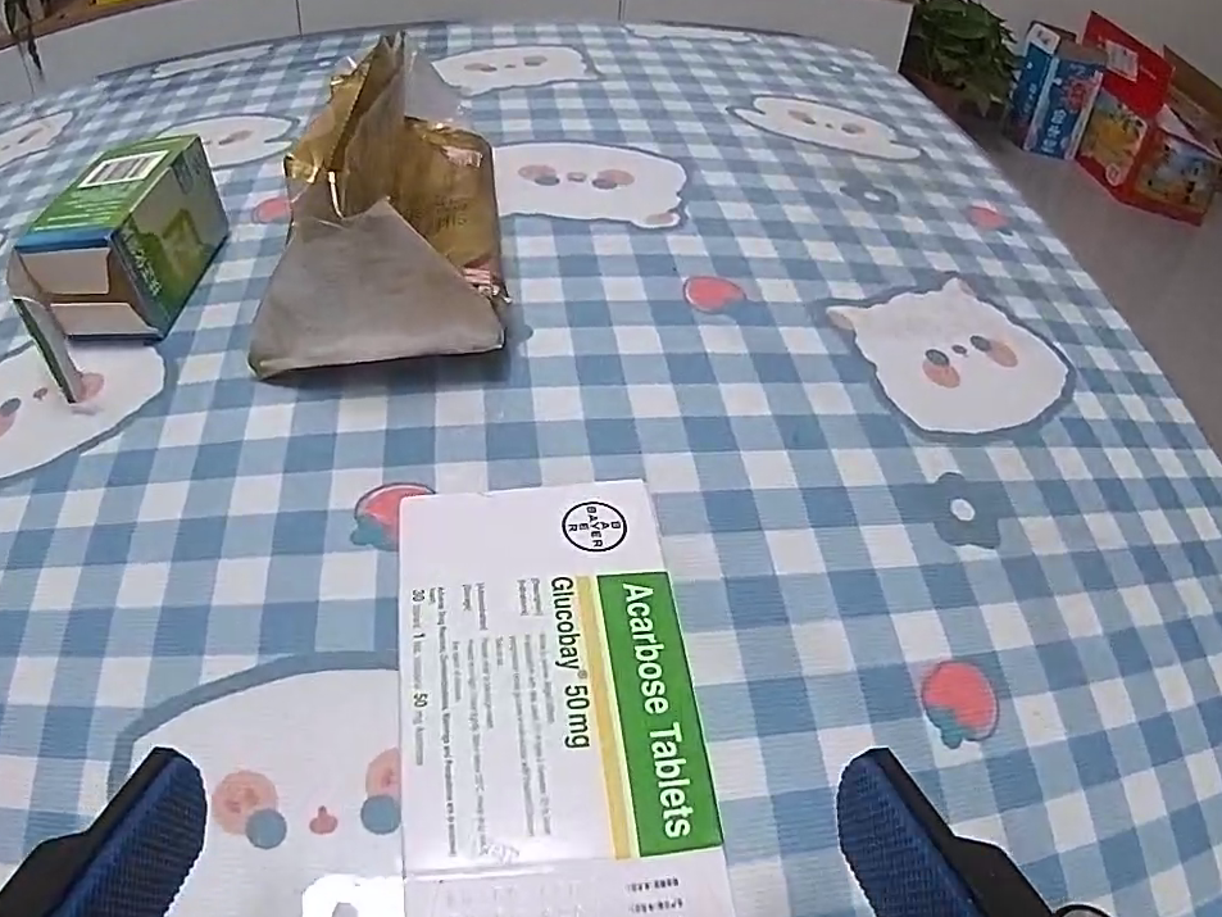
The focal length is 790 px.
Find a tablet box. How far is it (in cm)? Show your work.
Position in the image: (568, 734)
Endpoints: (402, 756), (701, 733)
Size in pixels = √((701 - 402)² + (756 - 733)²) = 300 px
Physical size ≈ 5.9 cm
Depth = focal length × physical size / size in pixels = 790 × 5.9 / 300 = 15.5 cm
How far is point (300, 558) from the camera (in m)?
0.204
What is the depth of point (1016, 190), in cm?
35.2
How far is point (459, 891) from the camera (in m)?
0.133
